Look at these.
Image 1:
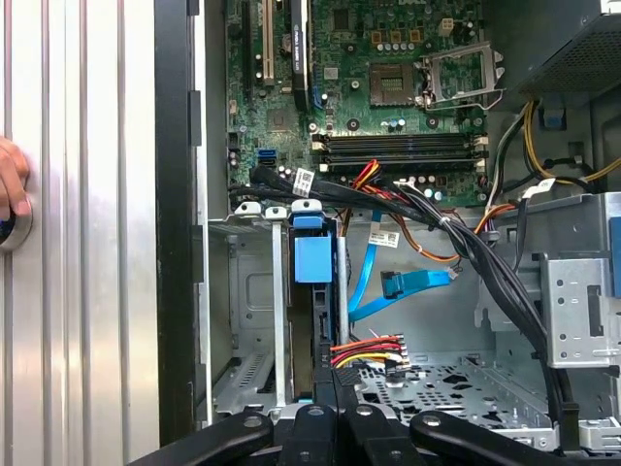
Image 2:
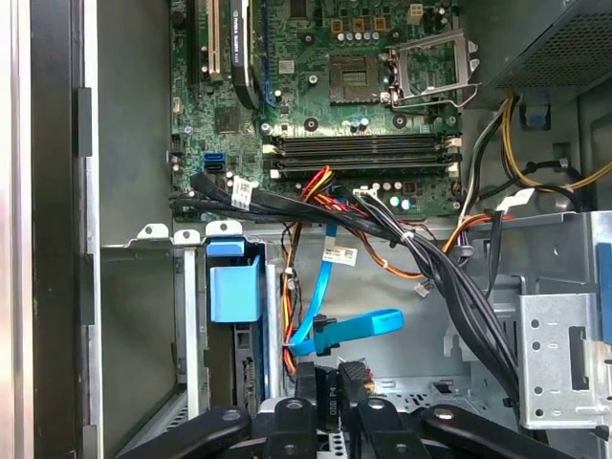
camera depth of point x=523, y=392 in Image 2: 17.2 cm
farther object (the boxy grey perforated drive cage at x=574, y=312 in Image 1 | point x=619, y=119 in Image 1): point x=619, y=119 in Image 1
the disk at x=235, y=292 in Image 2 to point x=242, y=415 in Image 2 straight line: 8.1 cm
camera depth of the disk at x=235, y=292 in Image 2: 17.9 cm
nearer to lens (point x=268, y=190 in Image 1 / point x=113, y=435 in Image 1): point x=268, y=190 in Image 1
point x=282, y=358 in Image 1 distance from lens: 22.3 cm
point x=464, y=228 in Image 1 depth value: 29.9 cm
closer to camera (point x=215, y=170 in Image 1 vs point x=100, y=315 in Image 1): point x=215, y=170 in Image 1
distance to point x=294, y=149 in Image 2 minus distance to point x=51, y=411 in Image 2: 15.2 cm
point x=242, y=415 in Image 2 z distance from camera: 10.3 cm
